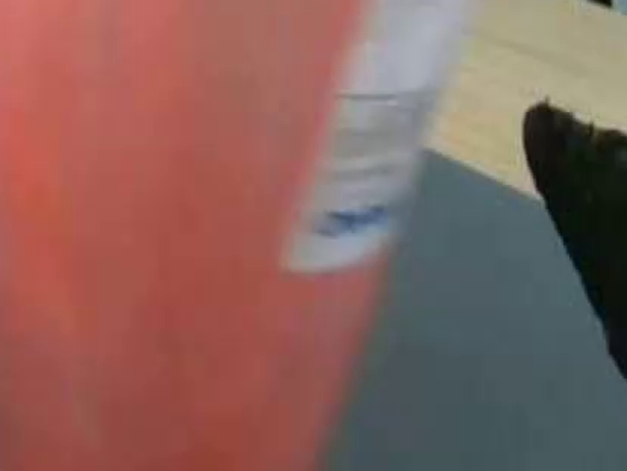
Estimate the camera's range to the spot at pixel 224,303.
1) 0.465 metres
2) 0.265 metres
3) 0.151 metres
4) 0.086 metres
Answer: 4
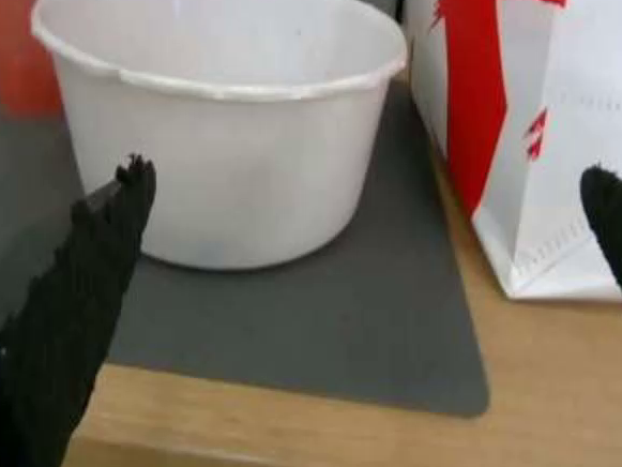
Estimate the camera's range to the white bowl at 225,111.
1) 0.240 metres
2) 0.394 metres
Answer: 1
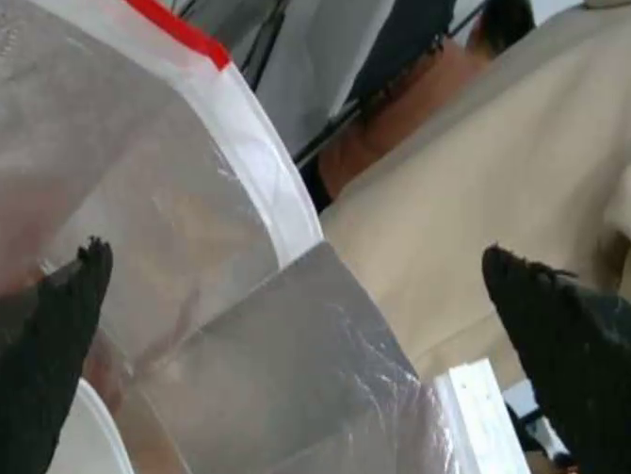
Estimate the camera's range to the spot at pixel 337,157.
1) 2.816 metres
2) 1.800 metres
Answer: 2
